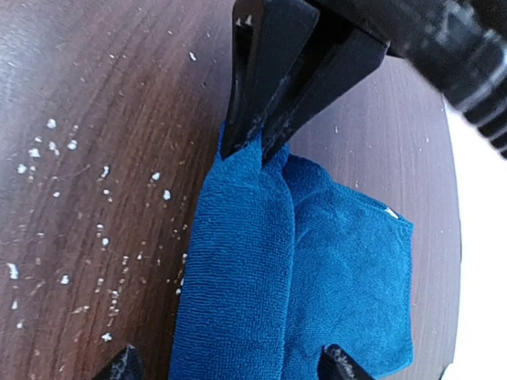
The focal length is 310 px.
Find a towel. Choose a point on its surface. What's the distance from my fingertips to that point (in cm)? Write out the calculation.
Where the fingertips would meet: at (231, 364), depth ≈ 9.2 cm
Towel: at (228, 341), depth ≈ 10.0 cm
Ahead = object depth - fingertip depth = 10.0 - 9.2 = 0.8 cm
Right of the fingertips ≈ -0.1 cm
Down from the fingertips ≈ -0.5 cm
Total distance = √(ahead² + right² + down²) = √(0.8² + (-0.1)² + (-0.5)²) = 0.9 cm
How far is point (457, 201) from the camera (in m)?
0.464
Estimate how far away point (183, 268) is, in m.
0.139
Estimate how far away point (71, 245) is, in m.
0.112
